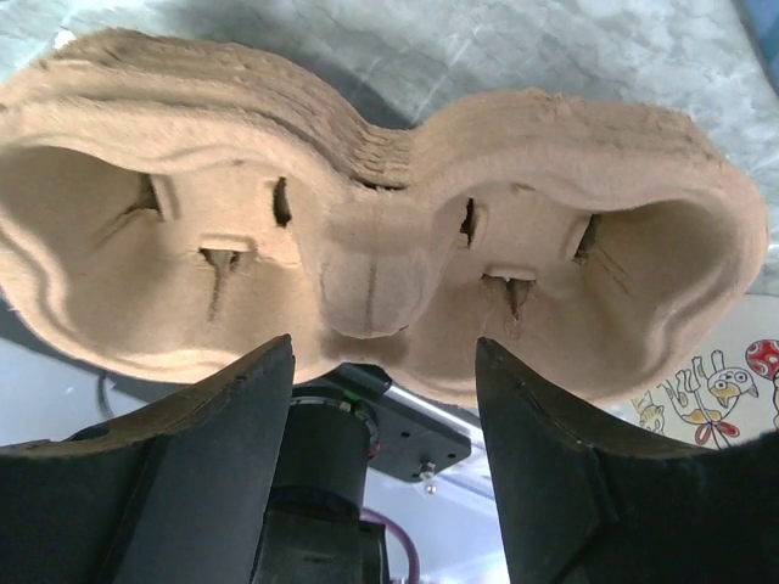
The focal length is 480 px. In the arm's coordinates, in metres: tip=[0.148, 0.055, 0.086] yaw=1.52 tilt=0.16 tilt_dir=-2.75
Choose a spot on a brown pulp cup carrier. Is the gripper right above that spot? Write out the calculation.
Brown pulp cup carrier: pixel (203, 206)
Going straight down, the gripper lands at: (382, 342)
Error right in the image ≈ -0.068 m
Error up in the image ≈ 0.023 m
Image right, in the arm's axes = (cos(yaw), sin(yaw)) = (cos(1.52), sin(1.52)) = (0.051, 0.999)
Image up, in the arm's axes = (-sin(yaw), cos(yaw)) = (-0.999, 0.051)
Move = error right * image right + error up * image up = -0.068 * (0.051, 0.999) + 0.023 * (-0.999, 0.051) = (-0.026, -0.067) m
New position = tip + move = (0.148, 0.055) + (-0.026, -0.067) = (0.122, -0.012) m
Length of the move = sqrt((-0.026)^2 + (-0.067)^2) = 0.072 m
Lined up (within 0.02 m)? 0.072 >= 0.02, so no
